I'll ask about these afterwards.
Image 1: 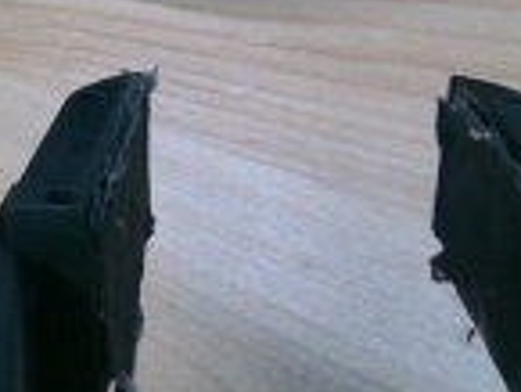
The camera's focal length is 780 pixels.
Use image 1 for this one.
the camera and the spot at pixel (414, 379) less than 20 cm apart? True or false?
true

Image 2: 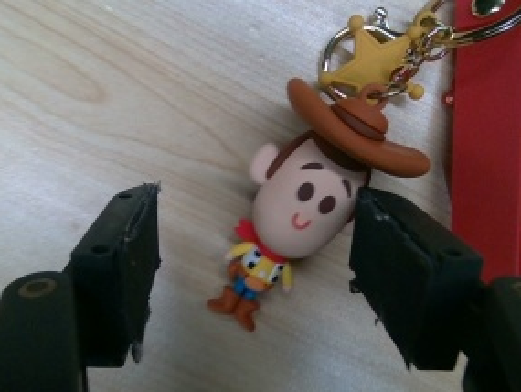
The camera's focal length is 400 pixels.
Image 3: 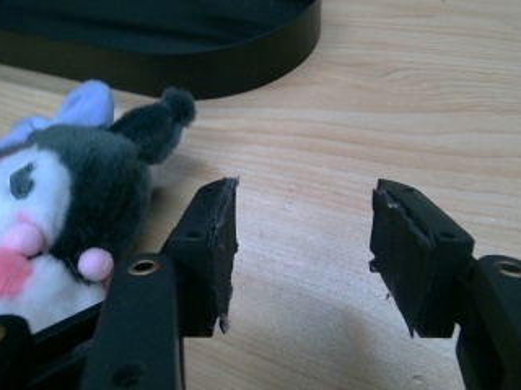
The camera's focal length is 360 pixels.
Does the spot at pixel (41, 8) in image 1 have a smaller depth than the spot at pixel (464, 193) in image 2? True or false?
false

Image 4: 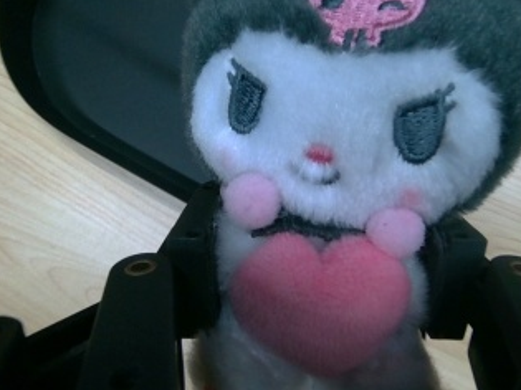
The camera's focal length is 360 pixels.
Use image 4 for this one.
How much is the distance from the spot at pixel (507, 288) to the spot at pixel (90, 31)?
about 27.5 cm

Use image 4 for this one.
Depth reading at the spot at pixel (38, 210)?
about 25.5 cm

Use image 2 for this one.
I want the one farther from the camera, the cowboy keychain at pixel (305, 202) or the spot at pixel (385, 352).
the spot at pixel (385, 352)

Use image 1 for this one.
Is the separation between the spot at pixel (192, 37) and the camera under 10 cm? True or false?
false

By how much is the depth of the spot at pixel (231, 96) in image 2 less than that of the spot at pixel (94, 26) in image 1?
6.2 cm

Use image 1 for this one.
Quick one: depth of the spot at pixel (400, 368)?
about 13.4 cm

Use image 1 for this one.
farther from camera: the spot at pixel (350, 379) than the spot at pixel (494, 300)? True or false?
true

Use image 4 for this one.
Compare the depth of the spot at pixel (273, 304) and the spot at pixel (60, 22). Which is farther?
the spot at pixel (60, 22)

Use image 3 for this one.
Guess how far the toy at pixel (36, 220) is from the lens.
about 10.4 cm

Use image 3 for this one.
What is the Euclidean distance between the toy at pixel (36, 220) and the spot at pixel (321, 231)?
about 9.8 cm

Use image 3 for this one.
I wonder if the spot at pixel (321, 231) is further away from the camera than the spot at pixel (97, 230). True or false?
true

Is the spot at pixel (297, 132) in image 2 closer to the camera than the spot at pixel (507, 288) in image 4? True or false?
false

